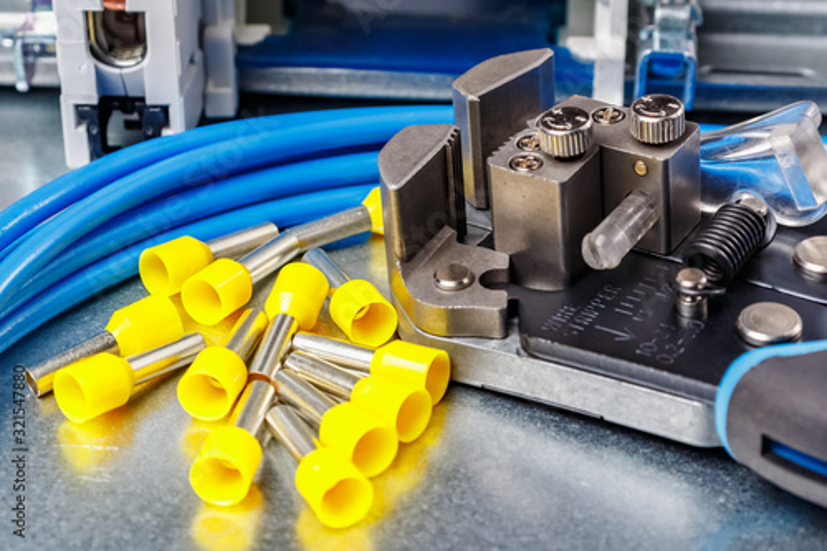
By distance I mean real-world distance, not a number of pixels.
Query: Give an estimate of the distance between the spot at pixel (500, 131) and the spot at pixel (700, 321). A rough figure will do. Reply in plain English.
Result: The real-world distance between the spot at pixel (500, 131) and the spot at pixel (700, 321) is approximately 5 centimeters.
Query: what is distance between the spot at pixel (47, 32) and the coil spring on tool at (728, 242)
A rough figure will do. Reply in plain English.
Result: The spot at pixel (47, 32) and the coil spring on tool at (728, 242) are 14 centimeters apart.
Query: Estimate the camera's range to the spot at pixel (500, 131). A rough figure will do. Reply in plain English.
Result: The spot at pixel (500, 131) sits 28 centimeters from the camera.
